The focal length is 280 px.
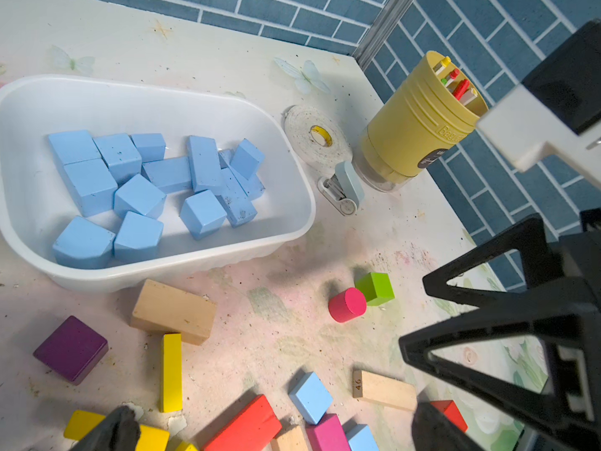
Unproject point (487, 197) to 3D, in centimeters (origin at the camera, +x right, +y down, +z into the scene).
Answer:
(38.3, -5.0, 63.4)

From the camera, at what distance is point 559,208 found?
560 mm

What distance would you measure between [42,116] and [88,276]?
5.58 inches

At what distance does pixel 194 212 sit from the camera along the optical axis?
0.257m

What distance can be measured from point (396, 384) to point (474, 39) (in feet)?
2.034

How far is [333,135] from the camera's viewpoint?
48.8 centimetres

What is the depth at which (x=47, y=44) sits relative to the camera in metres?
0.293

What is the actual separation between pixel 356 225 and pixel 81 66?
38.1cm

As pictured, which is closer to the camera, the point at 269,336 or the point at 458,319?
the point at 458,319

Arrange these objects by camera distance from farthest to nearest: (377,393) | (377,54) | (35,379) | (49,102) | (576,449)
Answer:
(377,54) > (377,393) > (49,102) > (35,379) > (576,449)

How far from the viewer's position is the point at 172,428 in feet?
0.628

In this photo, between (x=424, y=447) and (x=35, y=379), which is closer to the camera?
(x=424, y=447)

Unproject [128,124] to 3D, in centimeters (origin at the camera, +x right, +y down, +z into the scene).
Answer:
(-16.0, -8.7, 25.3)

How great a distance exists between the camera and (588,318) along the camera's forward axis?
0.343ft

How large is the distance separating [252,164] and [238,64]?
0.230 meters

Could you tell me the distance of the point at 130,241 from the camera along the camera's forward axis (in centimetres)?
21.2

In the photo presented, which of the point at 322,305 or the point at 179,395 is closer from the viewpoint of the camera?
the point at 179,395

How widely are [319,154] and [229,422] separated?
0.346 metres

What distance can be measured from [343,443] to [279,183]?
247 millimetres

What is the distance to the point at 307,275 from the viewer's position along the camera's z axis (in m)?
0.328

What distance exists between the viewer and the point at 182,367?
214 millimetres

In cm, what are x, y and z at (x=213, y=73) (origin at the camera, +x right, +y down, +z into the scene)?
(-12.9, -20.3, 41.4)

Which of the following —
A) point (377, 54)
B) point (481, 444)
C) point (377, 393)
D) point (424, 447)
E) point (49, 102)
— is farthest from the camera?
point (377, 54)
